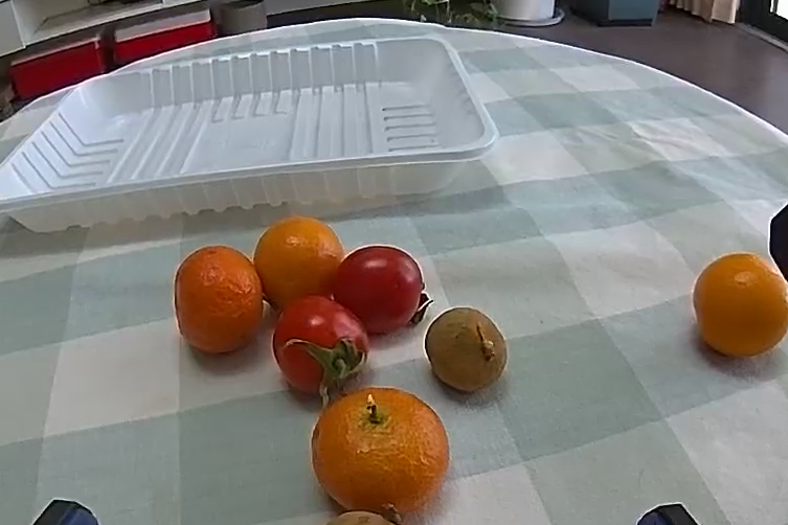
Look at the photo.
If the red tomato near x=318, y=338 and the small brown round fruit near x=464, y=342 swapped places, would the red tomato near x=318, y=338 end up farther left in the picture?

no

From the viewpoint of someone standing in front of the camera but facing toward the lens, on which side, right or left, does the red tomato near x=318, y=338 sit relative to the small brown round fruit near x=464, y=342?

right

